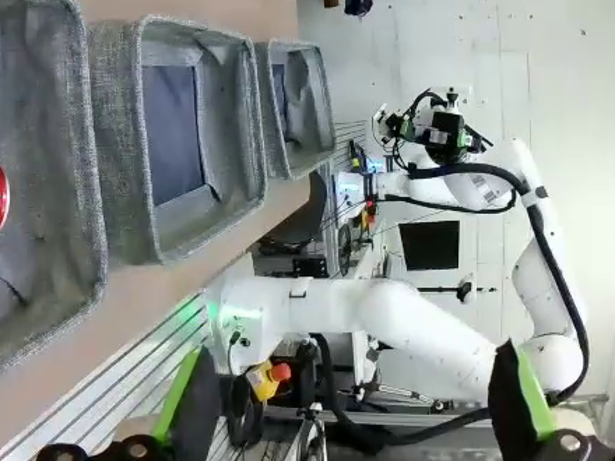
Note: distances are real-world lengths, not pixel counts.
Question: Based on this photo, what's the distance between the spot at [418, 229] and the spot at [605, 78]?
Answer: 1.76m

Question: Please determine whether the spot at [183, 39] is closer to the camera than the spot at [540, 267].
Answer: yes

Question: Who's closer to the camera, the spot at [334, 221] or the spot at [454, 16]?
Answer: the spot at [334, 221]

